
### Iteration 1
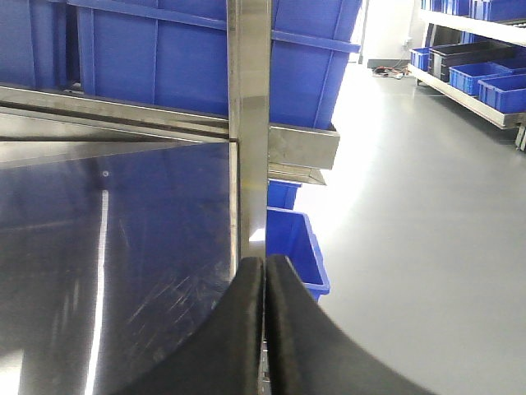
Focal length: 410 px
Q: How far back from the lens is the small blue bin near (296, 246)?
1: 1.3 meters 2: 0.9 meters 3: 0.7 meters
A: 1
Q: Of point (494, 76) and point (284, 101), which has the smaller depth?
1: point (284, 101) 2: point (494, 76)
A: 1

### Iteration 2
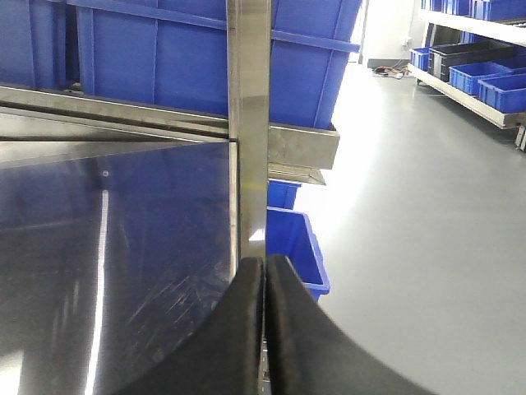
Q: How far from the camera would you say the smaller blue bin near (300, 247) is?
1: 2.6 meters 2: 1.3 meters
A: 2
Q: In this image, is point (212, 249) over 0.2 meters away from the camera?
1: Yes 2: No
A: 1

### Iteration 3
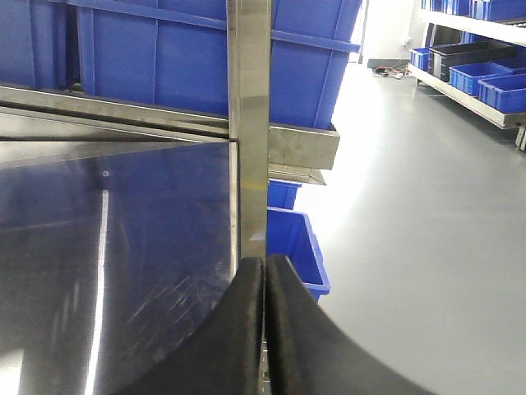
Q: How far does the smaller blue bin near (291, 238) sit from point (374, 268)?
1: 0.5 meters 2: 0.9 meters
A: 1
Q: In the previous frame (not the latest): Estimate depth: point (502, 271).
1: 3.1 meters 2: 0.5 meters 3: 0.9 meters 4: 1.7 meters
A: 4
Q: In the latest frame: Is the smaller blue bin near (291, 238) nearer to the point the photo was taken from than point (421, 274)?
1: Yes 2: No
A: 1
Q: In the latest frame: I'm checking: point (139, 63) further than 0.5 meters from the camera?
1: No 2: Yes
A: 2
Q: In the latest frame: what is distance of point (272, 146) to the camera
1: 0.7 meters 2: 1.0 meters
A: 1
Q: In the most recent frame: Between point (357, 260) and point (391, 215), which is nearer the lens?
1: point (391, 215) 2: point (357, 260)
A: 2
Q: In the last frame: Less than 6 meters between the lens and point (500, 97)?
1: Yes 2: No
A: 1
